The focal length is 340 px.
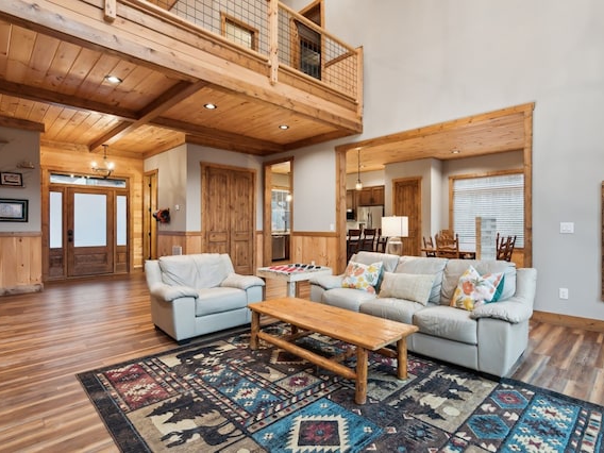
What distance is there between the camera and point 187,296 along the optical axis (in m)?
3.45

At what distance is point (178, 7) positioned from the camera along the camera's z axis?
6965 mm

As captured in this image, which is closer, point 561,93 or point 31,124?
point 561,93

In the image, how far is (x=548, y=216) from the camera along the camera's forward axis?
3.96 meters

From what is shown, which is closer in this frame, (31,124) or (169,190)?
(31,124)

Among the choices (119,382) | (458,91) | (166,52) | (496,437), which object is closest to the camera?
(496,437)

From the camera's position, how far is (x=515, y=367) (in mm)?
2797

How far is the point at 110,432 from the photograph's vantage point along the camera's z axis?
201cm

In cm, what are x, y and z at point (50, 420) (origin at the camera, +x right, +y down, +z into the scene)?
(-154, 119, 215)

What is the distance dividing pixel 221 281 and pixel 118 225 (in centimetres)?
513

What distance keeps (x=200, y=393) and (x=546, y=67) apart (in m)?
4.95

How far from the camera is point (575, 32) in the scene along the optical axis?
3760 mm

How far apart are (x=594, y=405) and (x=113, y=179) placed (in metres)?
8.94

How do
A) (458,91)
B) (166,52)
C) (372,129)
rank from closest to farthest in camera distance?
1. (166,52)
2. (458,91)
3. (372,129)

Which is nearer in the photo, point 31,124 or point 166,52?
point 166,52

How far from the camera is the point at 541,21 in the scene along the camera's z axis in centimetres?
399

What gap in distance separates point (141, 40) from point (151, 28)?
184mm

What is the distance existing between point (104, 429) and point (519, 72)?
5.36m

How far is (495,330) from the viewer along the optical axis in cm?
256

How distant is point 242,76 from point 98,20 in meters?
1.49

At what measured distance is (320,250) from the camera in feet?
21.2

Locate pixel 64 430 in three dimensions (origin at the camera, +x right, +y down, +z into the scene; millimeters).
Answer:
(-1386, 1189, 2051)

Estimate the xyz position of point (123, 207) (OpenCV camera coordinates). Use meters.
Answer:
(-4.22, -0.44, 8.29)
